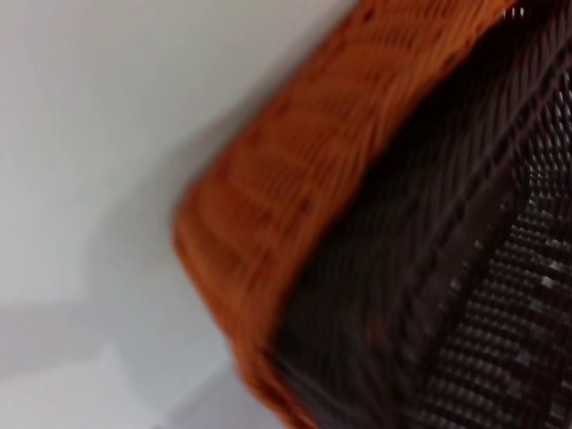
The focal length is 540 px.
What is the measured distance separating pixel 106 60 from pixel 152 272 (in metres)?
0.119

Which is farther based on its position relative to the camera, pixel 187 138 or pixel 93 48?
pixel 187 138

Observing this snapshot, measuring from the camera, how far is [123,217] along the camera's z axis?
243mm

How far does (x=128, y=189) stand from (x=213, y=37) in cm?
7.4

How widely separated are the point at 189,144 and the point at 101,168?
1.72 inches

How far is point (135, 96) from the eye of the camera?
0.212m

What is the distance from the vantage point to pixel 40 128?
0.190m

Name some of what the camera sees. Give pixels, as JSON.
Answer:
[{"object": "brown basket", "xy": [448, 267]}]

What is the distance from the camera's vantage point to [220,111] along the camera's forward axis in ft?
0.829

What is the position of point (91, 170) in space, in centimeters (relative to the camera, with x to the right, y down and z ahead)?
(-7.9, -1.8, 21.6)

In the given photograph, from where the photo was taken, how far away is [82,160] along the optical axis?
0.210 meters

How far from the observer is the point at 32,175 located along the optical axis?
0.198 meters

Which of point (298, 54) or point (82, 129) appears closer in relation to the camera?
point (82, 129)

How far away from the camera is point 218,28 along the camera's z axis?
0.740 feet

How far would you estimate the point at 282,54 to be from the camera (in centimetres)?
26.6

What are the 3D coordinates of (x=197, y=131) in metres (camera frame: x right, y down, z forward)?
(-0.043, -0.038, 0.248)

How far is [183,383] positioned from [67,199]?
18.8 centimetres
